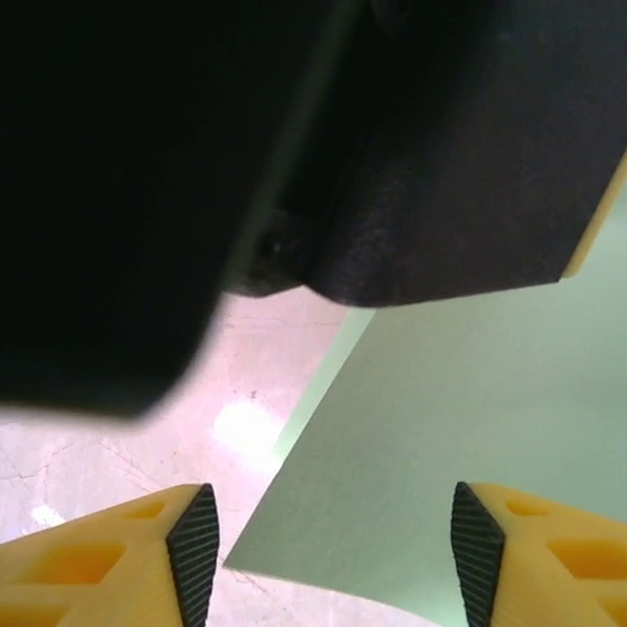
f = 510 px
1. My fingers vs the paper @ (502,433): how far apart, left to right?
right 4 cm
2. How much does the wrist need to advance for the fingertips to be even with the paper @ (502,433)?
4 cm
